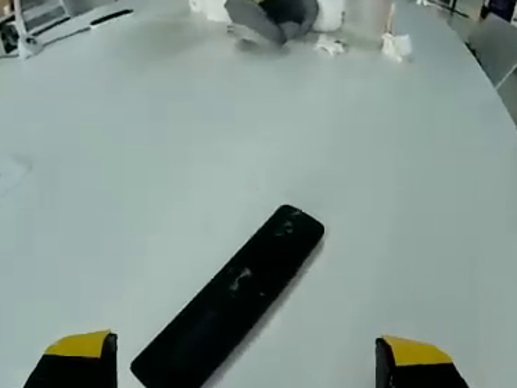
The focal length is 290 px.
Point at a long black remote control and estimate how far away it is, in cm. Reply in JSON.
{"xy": [230, 304], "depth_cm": 16.1}
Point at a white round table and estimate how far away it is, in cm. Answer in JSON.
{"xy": [139, 140], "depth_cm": 27.2}
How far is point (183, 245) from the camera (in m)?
0.199
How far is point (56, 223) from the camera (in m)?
0.205
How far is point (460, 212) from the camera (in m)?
0.224
